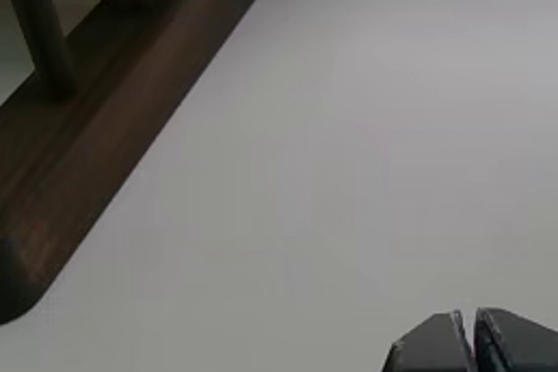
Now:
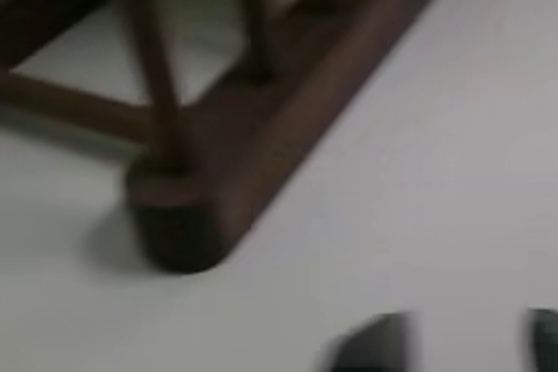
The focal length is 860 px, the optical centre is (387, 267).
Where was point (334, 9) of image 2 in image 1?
[142, 10]
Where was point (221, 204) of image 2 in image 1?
[15, 245]
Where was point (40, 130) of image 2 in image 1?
out of view
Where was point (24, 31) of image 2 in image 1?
out of view
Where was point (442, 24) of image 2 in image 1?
[269, 17]
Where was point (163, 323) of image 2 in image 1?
out of view
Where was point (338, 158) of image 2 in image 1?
[158, 176]
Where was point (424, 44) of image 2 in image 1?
[251, 40]
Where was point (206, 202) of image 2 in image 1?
out of view
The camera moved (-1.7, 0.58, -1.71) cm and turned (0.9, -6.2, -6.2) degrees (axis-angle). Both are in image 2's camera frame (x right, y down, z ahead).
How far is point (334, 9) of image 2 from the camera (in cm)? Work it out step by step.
In image 1: (142, 10)
Lens distortion: small
Without the rotation = (142, 10) rotated by (-0.9, 6.2, 6.2) degrees = (268, 11)
Disparity in x = 268 - 334 = -66 px
Pixels from centre = 268 - 387 = -119 px
Depth = (focal length * move right - pixels from centre * move ahead) / disparity = (860 * (-1.7) - (-119) * (-1.71)) / (-66) = (-1462 - 203.49) / (-66) = -1665.49 / (-66) = 25.2 cm
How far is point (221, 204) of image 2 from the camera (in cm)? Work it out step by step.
In image 1: (15, 245)
Lens distortion: small
Without the rotation = (15, 245) rotated by (-0.9, 6.2, 6.2) degrees = (125, 226)
Disparity in x = 125 - 221 = -96 px
Pixels from centre = 125 - 387 = -262 px
Depth = (focal length * move right - pixels from centre * move ahead) / disparity = (860 * (-1.7) - (-262) * (-1.71)) / (-96) = (-1462 - 448.02) / (-96) = -1910.02 / (-96) = 19.9 cm
